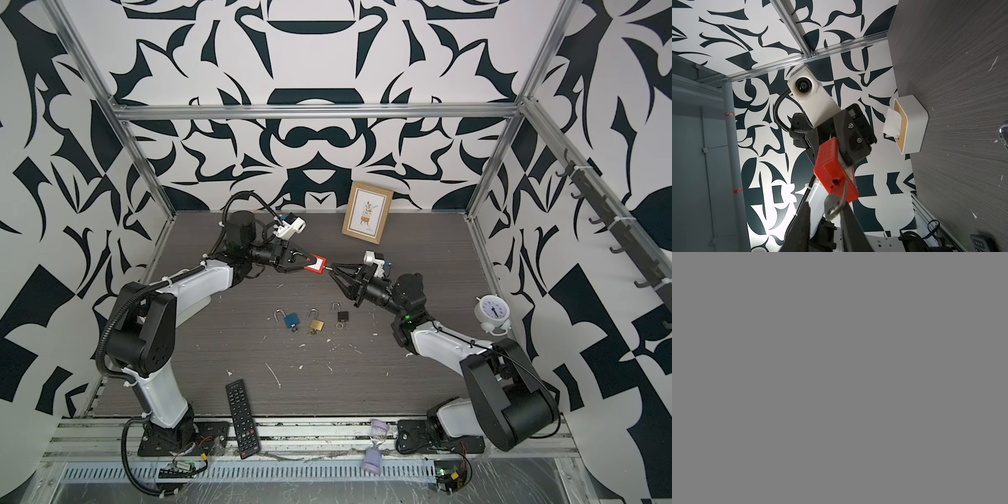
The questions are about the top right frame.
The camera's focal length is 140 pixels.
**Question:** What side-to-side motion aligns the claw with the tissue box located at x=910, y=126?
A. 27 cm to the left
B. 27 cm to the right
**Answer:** B

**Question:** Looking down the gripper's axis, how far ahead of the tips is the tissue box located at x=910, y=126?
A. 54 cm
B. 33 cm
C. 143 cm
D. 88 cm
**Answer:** B

